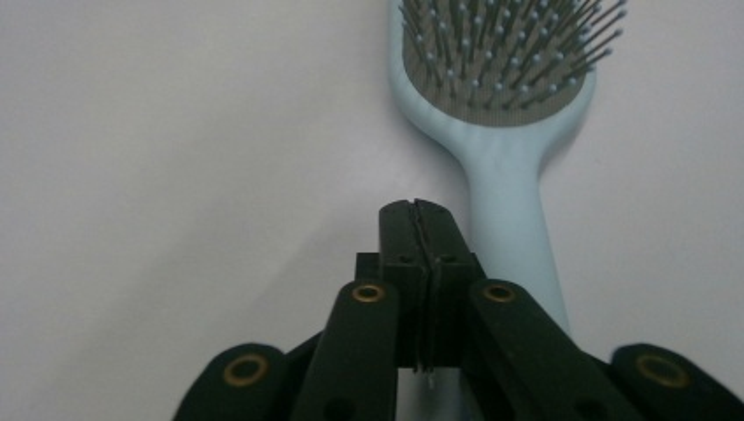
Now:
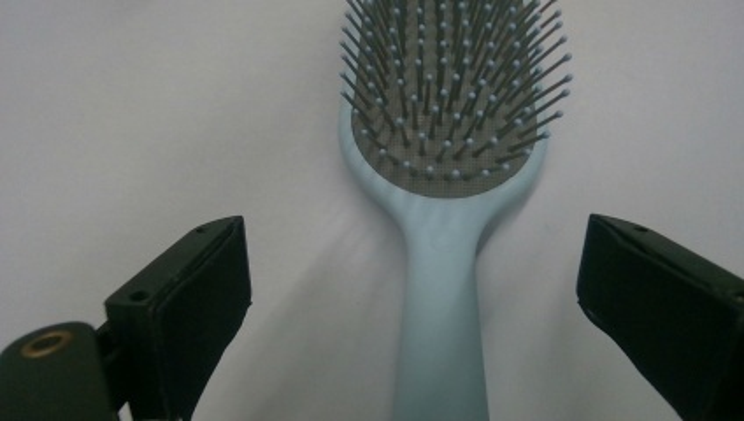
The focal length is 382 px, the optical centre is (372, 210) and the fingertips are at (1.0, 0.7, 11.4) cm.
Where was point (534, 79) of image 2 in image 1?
[580, 14]
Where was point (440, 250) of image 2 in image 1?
[505, 173]
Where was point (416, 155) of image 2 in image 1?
[473, 85]
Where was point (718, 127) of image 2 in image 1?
out of view
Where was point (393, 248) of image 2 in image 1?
[449, 186]
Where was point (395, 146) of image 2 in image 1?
[452, 78]
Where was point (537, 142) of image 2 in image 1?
[588, 74]
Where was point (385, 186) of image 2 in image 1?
[443, 119]
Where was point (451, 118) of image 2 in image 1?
[514, 39]
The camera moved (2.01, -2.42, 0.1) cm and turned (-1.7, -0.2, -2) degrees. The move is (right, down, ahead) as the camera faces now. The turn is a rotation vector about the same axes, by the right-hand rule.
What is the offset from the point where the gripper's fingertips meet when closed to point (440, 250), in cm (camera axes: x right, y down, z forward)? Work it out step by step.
In image 1: (505, 173)
Lens distortion: small
Corrected for the turn = (505, 173) rotated by (1.7, 0.2, 2) degrees = (508, 166)
Disparity in y = 166 - 250 = -84 px
Pixels from centre = 166 - 210 = -44 px
Depth = (focal length · move down - pixels from centre · move ahead) / disparity = (382 · (-2.42) - (-44) · 0.1) / (-84) = (-924.44 - (-4.4)) / (-84) = -920.04 / (-84) = 11.0 cm
Right of the camera = (x - centre x) · depth / focal length = (440 - 372) · 11.0 / 382 = 2.0 cm
Down from the camera = (y - centre y) · depth / focal length = (250 - 210) · 11.0 / 382 = 1.2 cm
From the fingertips = (right, down, depth) - fingertips = (2.0, 1.2, 11.0) - (1.0, 0.7, 11.4) = (1.0, 0.5, -0.4) cm
If I closed now, would that point be between the fingertips? yes
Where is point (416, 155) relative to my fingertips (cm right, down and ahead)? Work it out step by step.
In image 1: (473, 85)
Lens distortion: small
Corrected for the turn = (473, 85) rotated by (1.7, 0.2, 2) degrees = (480, 76)
Disparity in y = 76 - 155 = -79 px
Pixels from centre = 76 - 210 = -134 px
Depth = (focal length · move down - pixels from centre · move ahead) / disparity = (382 · (-2.42) - (-134) · 0.1) / (-79) = (-924.44 - (-13.4)) / (-79) = -911.04 / (-79) = 11.5 cm
Right of the camera = (x - centre x) · depth / focal length = (416 - 372) · 11.5 / 382 = 1.3 cm
Down from the camera = (y - centre y) · depth / focal length = (155 - 210) · 11.5 / 382 = -1.7 cm
From the fingertips = (right, down, depth) - fingertips = (1.3, -1.7, 11.5) - (1.0, 0.7, 11.4) = (0.3, -2.4, 0.1) cm
If I closed now, would that point be between the fingertips? no
